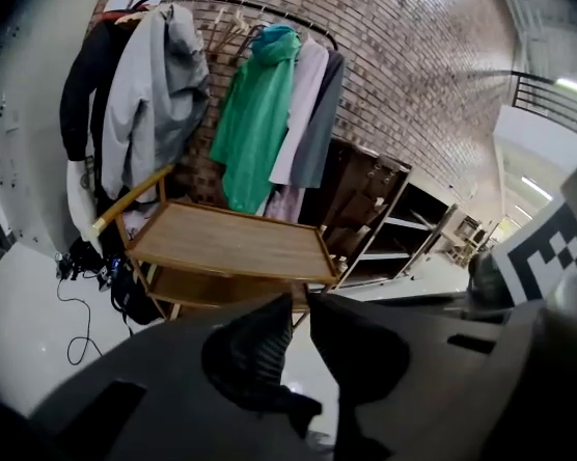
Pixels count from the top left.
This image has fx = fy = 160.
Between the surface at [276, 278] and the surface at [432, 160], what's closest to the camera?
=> the surface at [276, 278]
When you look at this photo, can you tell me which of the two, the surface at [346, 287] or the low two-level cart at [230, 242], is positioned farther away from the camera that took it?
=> the surface at [346, 287]
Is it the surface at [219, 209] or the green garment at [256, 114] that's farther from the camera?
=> the surface at [219, 209]
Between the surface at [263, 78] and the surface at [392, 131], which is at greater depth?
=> the surface at [392, 131]
